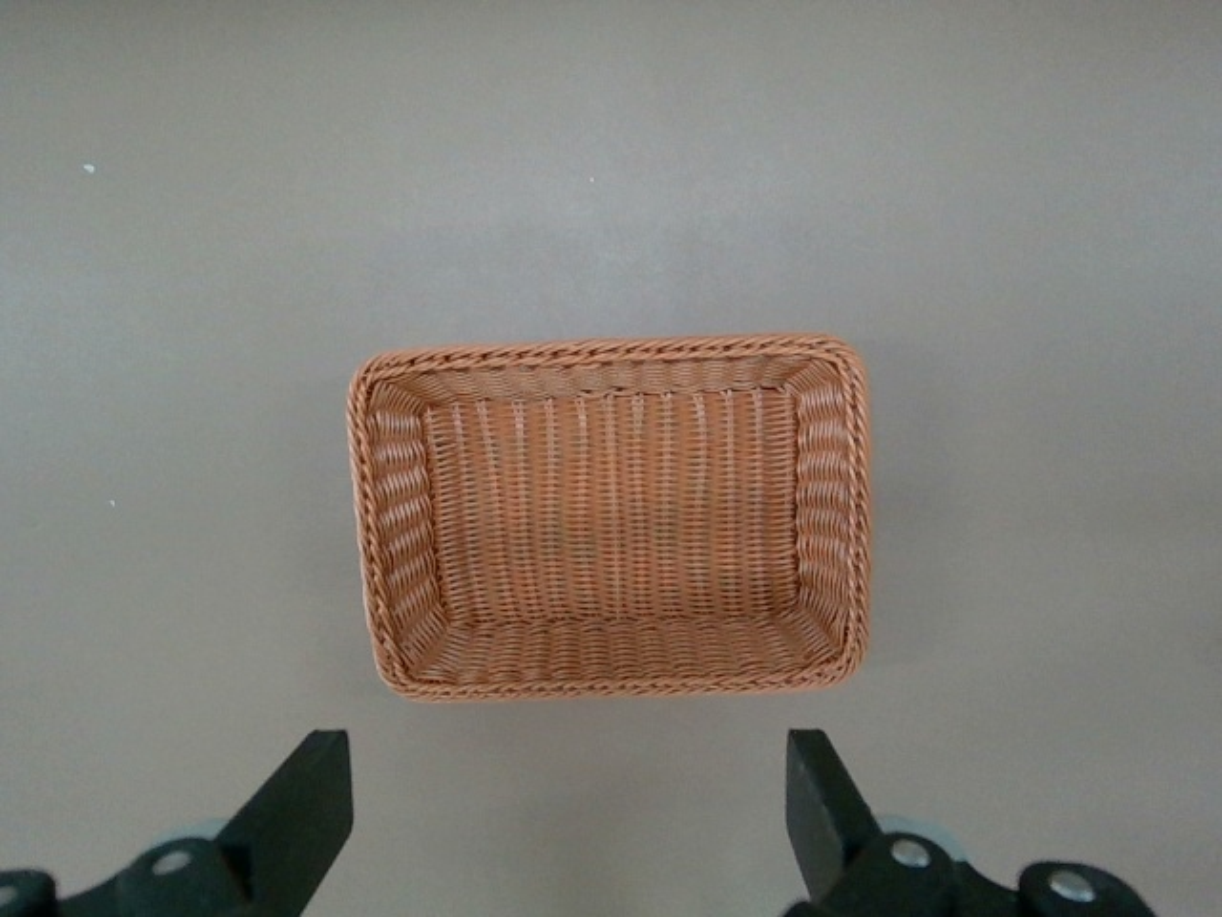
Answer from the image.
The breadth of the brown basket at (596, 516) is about 0.236 meters.
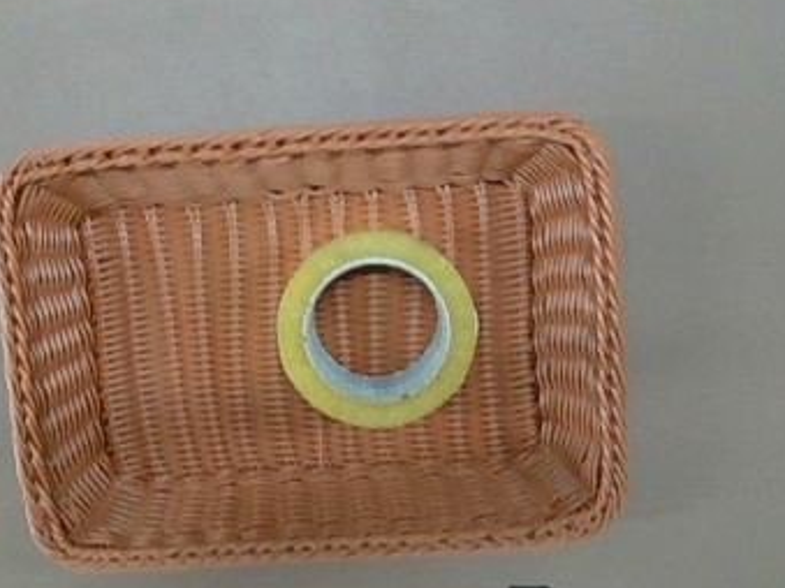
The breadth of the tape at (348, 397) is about 0.110 meters.
